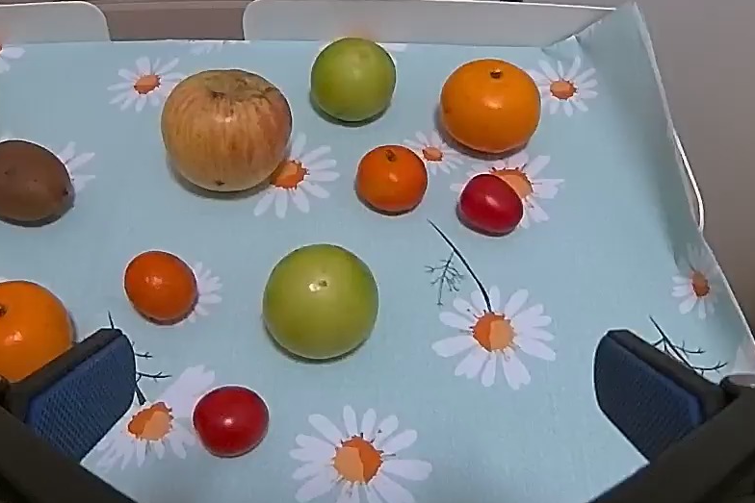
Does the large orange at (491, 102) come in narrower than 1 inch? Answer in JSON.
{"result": false}
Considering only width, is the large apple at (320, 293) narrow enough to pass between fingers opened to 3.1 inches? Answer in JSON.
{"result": true}
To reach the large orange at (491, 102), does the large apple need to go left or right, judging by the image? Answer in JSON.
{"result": "right"}
